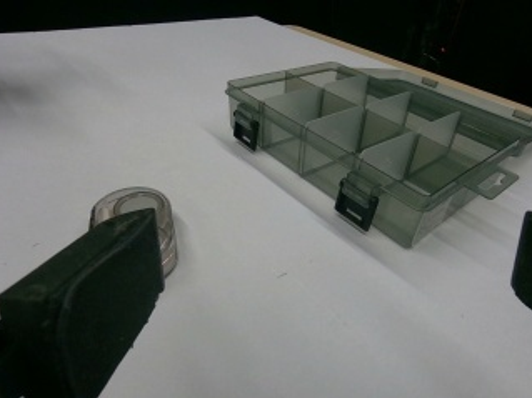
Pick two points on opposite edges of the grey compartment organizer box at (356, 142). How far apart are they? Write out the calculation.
True span ≈ 21.3 cm
Opposite edges: (228, 99), (501, 192)
Span in pixels = √((501 - 228)² + (192 - 99)²) = 288 px
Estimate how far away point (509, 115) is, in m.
0.387
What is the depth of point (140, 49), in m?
0.481
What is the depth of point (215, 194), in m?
0.245
